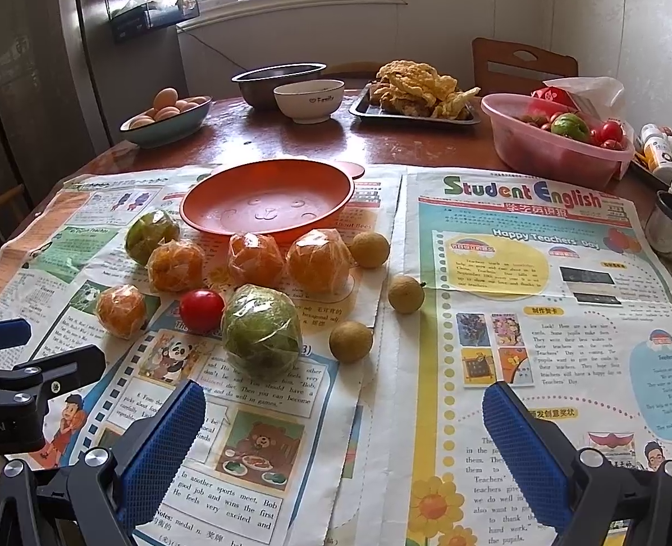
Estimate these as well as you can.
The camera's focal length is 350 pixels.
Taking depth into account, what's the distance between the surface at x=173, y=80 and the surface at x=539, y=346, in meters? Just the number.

1.443

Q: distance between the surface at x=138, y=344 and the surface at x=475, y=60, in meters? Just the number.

1.236

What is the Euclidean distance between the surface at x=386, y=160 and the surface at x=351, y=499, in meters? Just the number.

0.357

